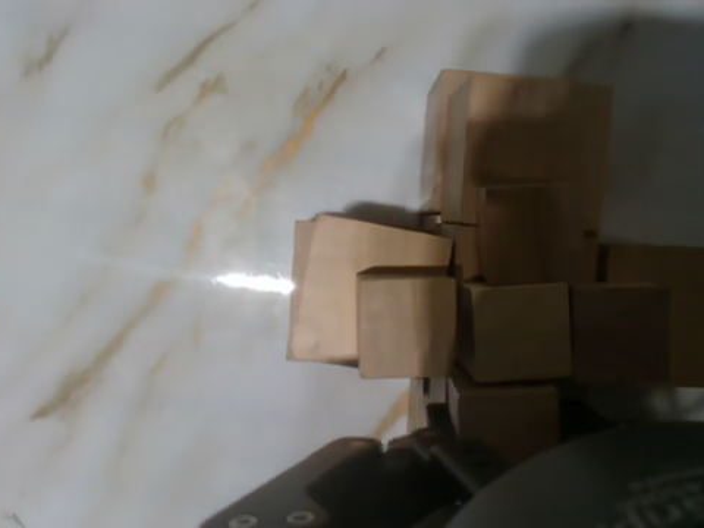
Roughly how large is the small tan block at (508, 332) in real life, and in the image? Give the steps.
Physical size ≈ 3.3 cm
Edge pixels: (461, 332), (569, 332)
Size in pixels = 569 − 461 = 108 px
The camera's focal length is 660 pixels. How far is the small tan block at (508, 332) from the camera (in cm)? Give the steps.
Distance from the camera = focal length × physical size ÷ size in pixels = 660 × 3.3 ÷ 108 = 20.2 cm
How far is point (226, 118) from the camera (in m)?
0.324
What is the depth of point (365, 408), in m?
0.338
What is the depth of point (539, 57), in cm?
33.1
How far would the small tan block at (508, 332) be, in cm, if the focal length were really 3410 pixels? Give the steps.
Distance from the camera = focal length × physical size ÷ size in pixels = 3410 × 3.3 ÷ 108 = 104.2 cm
